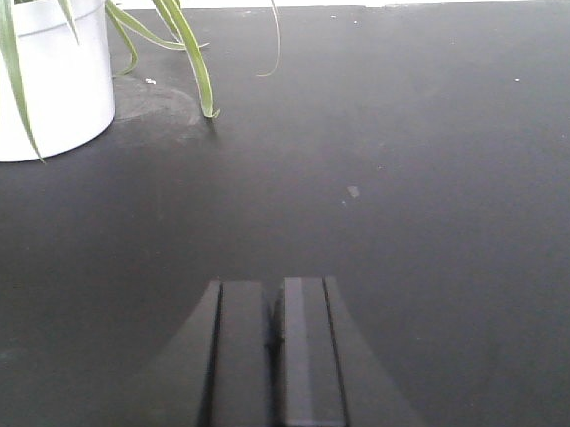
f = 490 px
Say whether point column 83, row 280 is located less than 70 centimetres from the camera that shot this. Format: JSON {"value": true}
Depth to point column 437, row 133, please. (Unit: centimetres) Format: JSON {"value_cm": 43.5}
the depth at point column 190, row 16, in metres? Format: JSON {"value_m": 0.707}
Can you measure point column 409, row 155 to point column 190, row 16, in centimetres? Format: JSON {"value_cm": 45.5}
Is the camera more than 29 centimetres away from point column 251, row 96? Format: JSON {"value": true}
